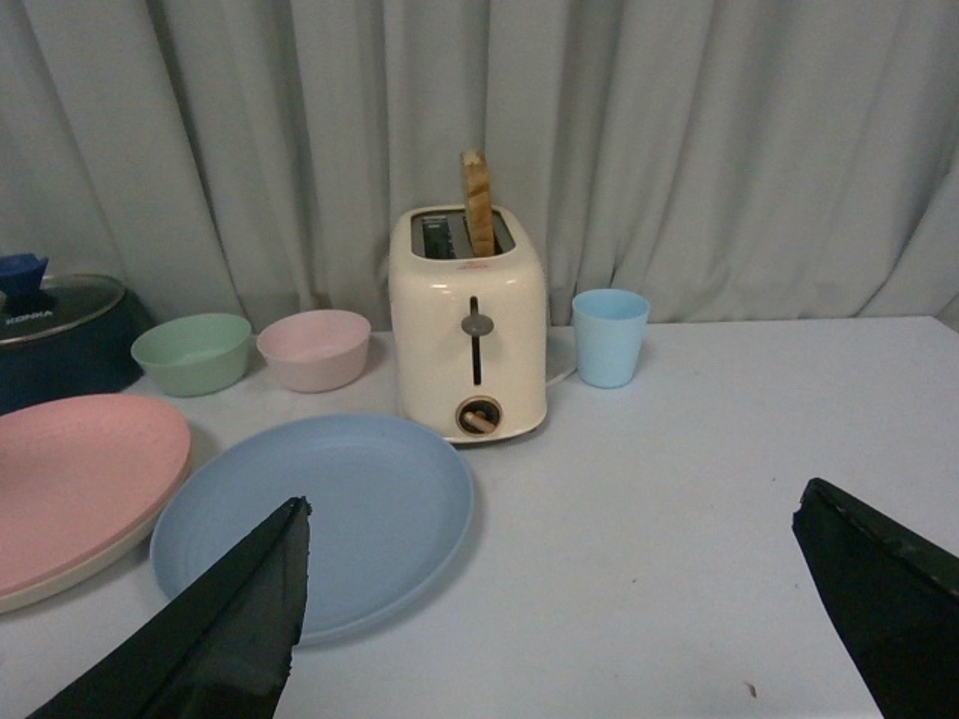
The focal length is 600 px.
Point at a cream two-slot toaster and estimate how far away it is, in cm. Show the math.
Location: (468, 313)
Opposite edges: (393, 329), (546, 318)
Size in pixels = √((546 − 393)² + (329 − 318)²) = 153 px
True size ≈ 12.5 cm
Depth = focal length × true size ÷ size in pixels = 600 × 12.5 ÷ 153 = 49.0 cm
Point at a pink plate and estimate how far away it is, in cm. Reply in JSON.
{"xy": [95, 463], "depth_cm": 51.8}
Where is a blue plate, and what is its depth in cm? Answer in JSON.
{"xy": [387, 487], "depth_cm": 48.2}
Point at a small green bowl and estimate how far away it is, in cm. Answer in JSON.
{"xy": [182, 370], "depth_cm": 59.1}
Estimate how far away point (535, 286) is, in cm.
47.5
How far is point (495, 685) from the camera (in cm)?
34.4
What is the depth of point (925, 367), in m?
0.638
